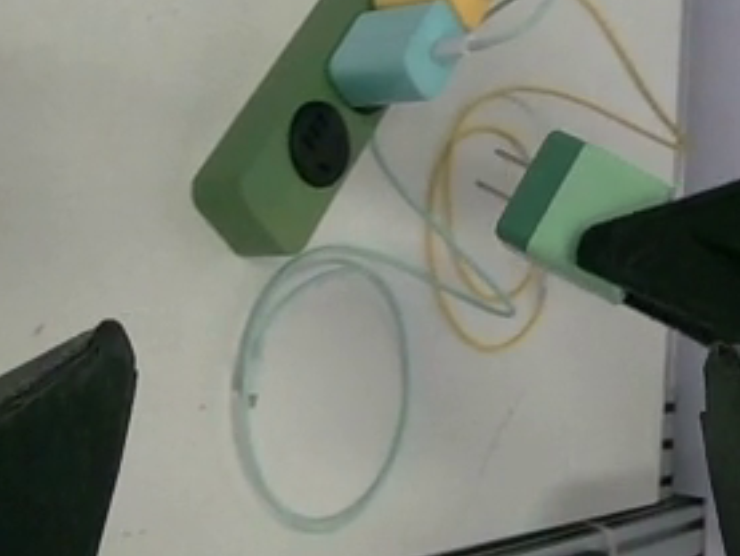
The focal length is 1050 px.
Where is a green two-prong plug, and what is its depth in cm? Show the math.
Location: (578, 188)
Opposite edges: (553, 274), (614, 152)
Apparent size = √((614 - 553)² + (274 - 152)²) = 136 px
True size ≈ 4.3 cm
Distance = focal length · true size / apparent size = 1050 · 4.3 / 136 = 33.2 cm
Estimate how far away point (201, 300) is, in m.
0.429
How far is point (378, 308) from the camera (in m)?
0.523
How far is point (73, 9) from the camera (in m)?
0.378
